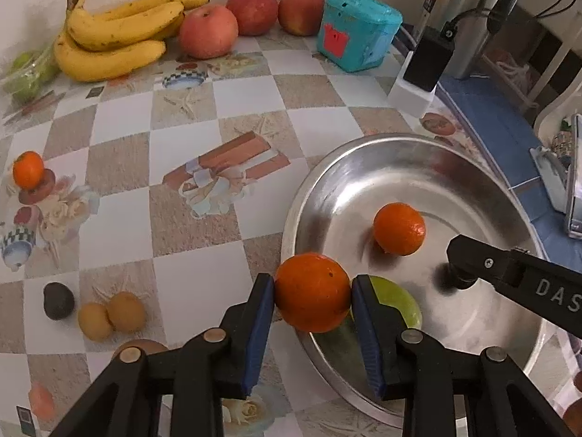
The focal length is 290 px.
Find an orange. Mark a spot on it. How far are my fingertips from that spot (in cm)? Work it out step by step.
Where the fingertips would meet: at (308, 280), depth: about 13.1 cm
Orange: at (310, 285), depth: about 11.5 cm
Forward = object depth - fingertip depth = 11.5 - 13.1 = -1.6 cm
Right of the fingertips: about 0.1 cm
Down from the fingertips: about -0.2 cm
Straight-line distance = sqrt(forward^2 + right^2 + down^2) = sqrt((-1.6)^2 + 0.1^2 + (-0.2)^2) = 1.6 cm
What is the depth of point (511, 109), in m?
0.399
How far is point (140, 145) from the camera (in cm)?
22.4
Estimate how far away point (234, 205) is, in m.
0.213
